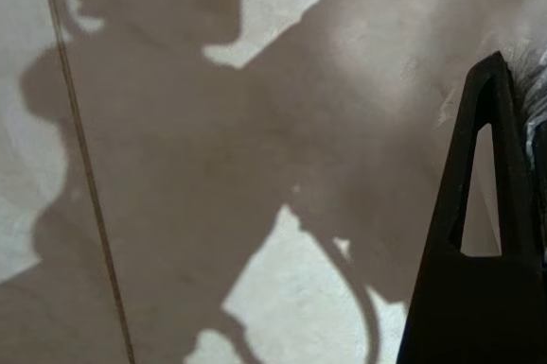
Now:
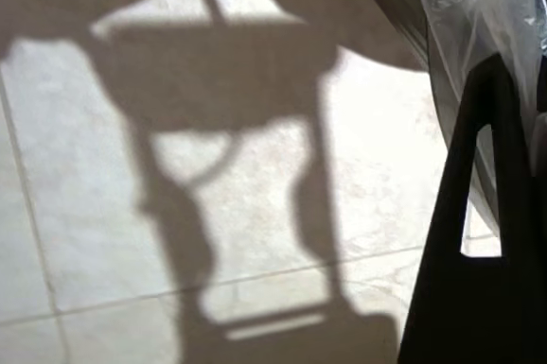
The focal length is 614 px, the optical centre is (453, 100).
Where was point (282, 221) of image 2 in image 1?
out of view
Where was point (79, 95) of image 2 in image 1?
out of view
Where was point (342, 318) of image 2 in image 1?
out of view
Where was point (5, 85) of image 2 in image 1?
out of view
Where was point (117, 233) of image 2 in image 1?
out of view
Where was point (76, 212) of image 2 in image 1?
out of view
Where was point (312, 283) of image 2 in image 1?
out of view
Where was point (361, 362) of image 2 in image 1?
out of view
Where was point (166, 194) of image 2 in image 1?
out of view
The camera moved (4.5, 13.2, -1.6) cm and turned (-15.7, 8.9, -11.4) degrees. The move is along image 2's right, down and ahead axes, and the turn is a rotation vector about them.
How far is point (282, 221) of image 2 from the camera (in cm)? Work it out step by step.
Same point in image 1: out of view, so can't triangulate
Depth ≈ 45.9 cm
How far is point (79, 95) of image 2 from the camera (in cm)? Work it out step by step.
Same point in image 1: out of view, so can't triangulate
Depth ≈ 37.7 cm
